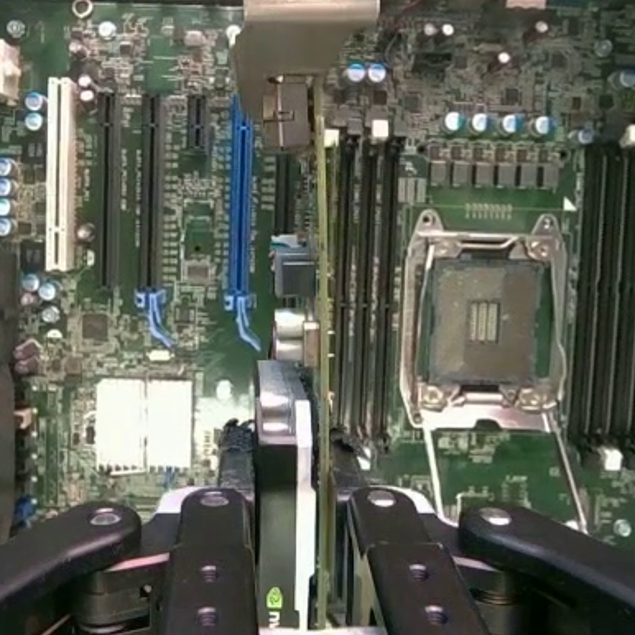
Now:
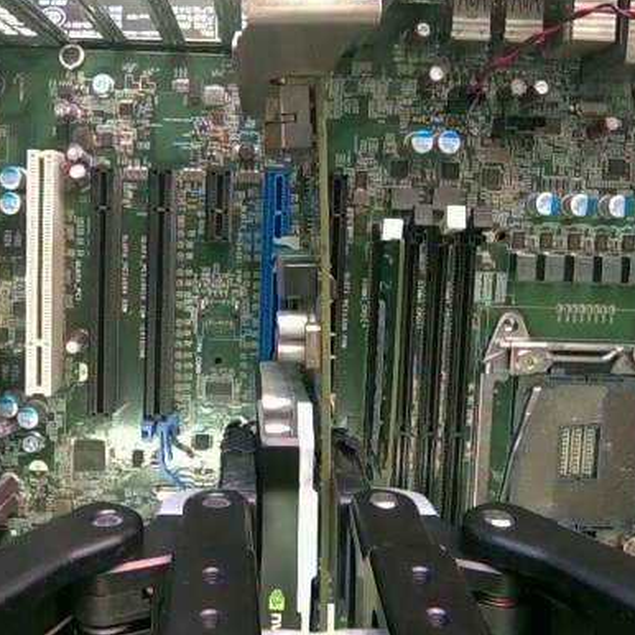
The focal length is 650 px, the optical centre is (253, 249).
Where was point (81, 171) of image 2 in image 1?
[90, 95]
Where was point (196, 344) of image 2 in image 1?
[180, 235]
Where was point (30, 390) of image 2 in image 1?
[49, 267]
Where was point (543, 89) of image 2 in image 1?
[449, 31]
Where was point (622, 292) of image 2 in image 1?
[517, 194]
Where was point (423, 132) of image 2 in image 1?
[357, 65]
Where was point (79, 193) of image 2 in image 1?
[88, 115]
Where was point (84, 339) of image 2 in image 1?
[91, 231]
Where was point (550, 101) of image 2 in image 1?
[457, 42]
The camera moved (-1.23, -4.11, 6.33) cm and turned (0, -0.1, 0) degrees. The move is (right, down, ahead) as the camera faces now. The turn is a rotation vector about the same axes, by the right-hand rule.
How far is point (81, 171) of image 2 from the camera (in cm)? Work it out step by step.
Match in image 1: (90, 95)
Lens distortion: small
Corrected for the turn = (90, 95) rotated by (0, 0.1, 0) degrees = (91, 95)
Shift in y = 95 - 171 = -76 px
Pixels from centre = 95 - 249 = -154 px
Depth = (focal length * move down - pixels from centre * move ahead) / shift = (650 * (-4.11) - (-154) * 6.33) / (-76) = (-2671.5 - (-974.82)) / (-76) = -1696.68 / (-76) = 22.3 cm
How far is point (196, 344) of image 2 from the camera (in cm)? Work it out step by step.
Match in image 1: (180, 235)
Lens distortion: small
Corrected for the turn = (180, 235) rotated by (0, 0.1, 0) degrees = (181, 235)
Shift in y = 235 - 344 = -109 px
Pixels from centre = 235 - 249 = -14 px
Depth = (focal length * move down - pixels from centre * move ahead) / shift = (650 * (-4.11) - (-14) * 6.33) / (-109) = (-2671.5 - (-88.62)) / (-109) = -2582.88 / (-109) = 23.7 cm
